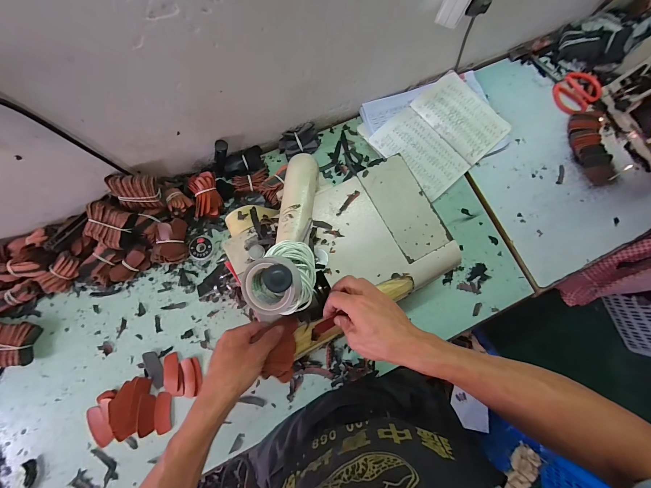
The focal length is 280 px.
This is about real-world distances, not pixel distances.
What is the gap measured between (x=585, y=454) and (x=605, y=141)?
0.747 metres

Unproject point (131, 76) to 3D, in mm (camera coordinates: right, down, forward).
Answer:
(-243, -209, 345)

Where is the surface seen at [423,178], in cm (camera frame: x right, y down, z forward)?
(21.5, -14.3, 60.3)

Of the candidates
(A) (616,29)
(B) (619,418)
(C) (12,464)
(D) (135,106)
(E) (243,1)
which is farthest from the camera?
(A) (616,29)

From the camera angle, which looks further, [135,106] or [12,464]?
[12,464]

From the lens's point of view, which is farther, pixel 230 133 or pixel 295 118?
pixel 295 118

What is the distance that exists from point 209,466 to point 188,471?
26.3 centimetres

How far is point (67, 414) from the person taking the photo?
494mm

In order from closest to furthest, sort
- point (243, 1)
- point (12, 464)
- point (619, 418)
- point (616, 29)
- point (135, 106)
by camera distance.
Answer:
1. point (619, 418)
2. point (243, 1)
3. point (135, 106)
4. point (12, 464)
5. point (616, 29)

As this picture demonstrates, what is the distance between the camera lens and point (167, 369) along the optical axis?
521mm

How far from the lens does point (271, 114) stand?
0.539 metres

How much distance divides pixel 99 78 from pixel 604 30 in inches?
40.69

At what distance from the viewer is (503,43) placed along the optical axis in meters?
0.654

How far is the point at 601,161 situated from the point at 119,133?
98.3 cm

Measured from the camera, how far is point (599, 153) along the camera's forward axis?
0.647 meters

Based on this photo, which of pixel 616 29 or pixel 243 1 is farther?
pixel 616 29

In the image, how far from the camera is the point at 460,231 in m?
0.612

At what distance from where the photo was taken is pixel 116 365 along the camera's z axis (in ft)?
1.703

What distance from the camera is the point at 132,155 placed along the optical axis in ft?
1.547

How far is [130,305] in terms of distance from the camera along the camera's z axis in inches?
21.42

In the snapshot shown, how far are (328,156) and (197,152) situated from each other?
27.3 cm

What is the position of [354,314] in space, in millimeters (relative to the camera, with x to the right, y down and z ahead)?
(36, 86, 338)

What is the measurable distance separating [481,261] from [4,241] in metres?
0.945
